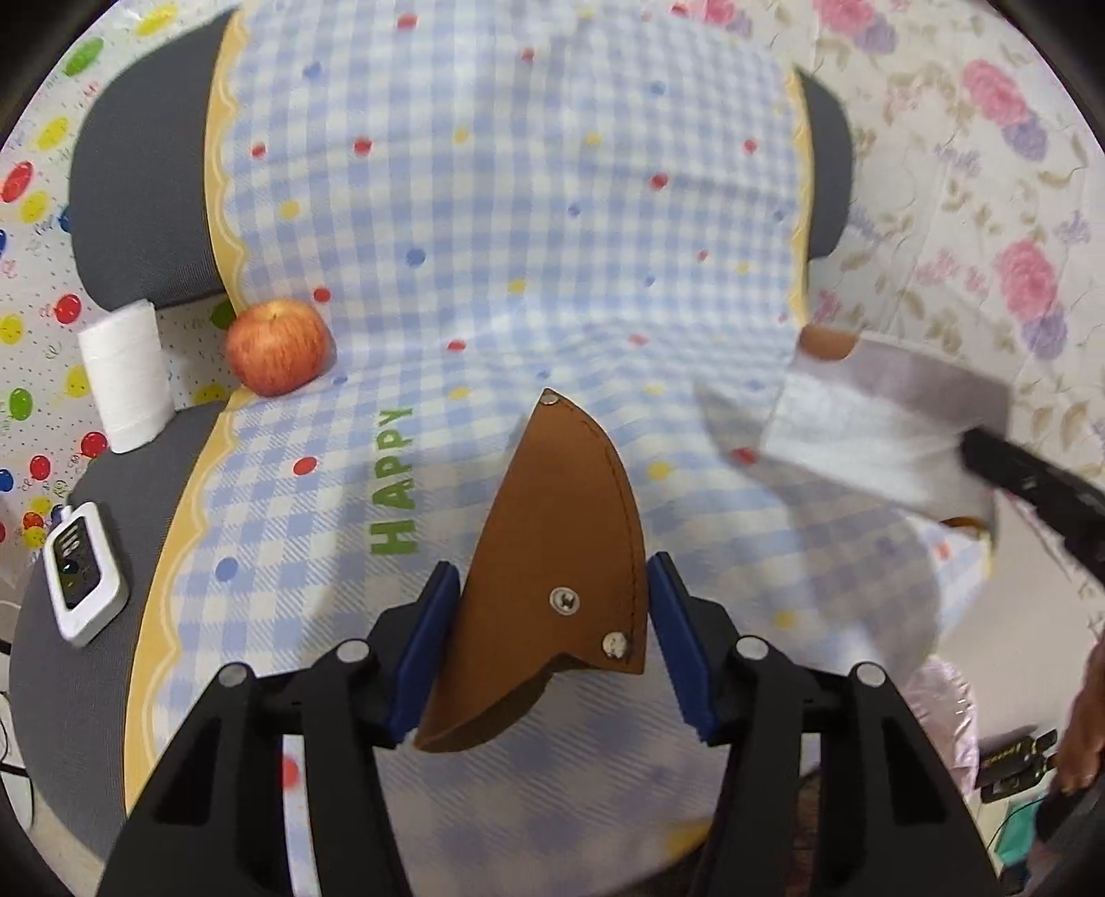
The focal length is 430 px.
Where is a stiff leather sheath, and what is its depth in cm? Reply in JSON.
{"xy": [561, 524], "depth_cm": 12.8}
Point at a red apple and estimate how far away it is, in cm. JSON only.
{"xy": [277, 343], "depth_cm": 24.4}
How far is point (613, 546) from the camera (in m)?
0.124
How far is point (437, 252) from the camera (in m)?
0.291
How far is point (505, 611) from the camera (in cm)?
10.2
